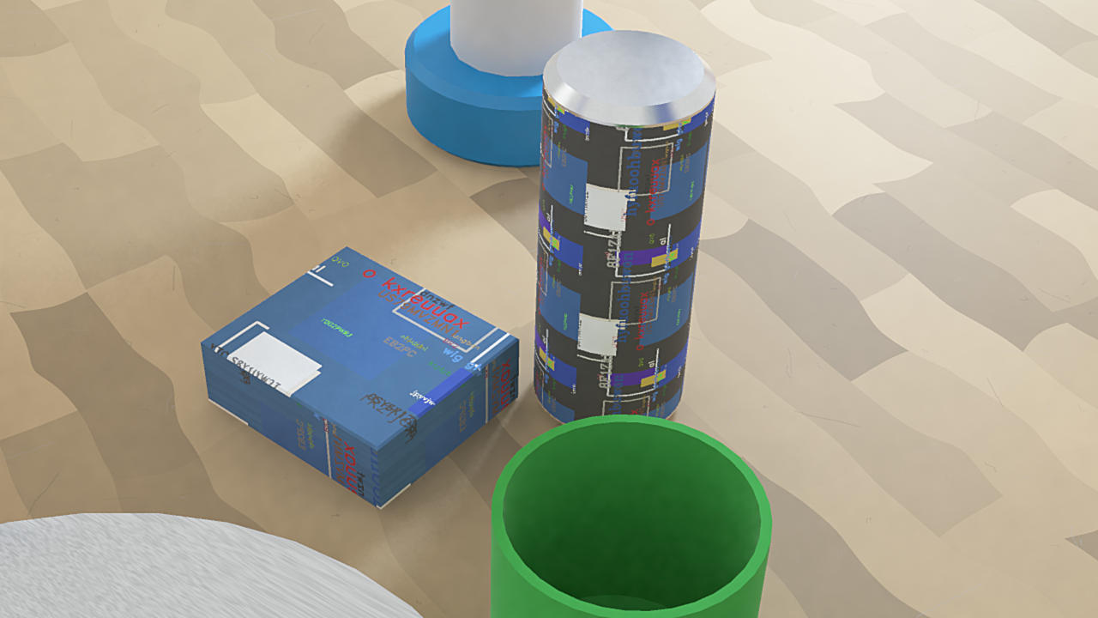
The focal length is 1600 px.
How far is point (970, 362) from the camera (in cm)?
59.1
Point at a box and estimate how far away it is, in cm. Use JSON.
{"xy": [362, 373], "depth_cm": 53.3}
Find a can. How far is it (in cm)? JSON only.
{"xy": [618, 222], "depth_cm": 49.2}
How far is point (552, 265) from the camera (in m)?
0.52
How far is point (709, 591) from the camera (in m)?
0.47
